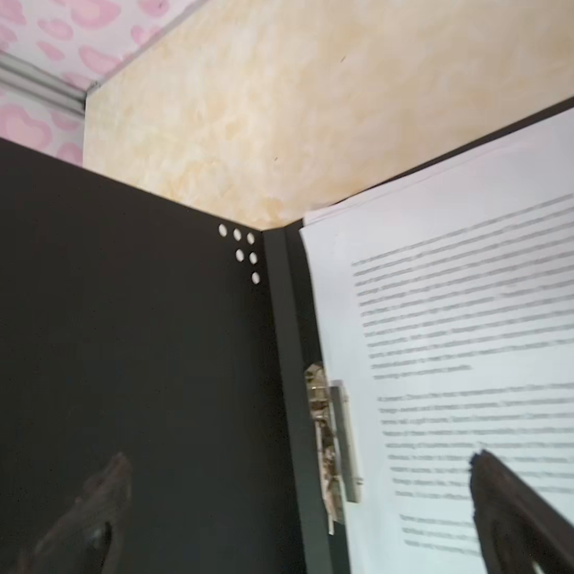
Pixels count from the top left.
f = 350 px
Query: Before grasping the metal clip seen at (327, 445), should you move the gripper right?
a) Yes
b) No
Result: a)
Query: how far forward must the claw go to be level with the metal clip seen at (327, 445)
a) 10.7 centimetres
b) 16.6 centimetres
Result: a)
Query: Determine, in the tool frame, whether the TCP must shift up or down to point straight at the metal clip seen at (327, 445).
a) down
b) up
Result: a)
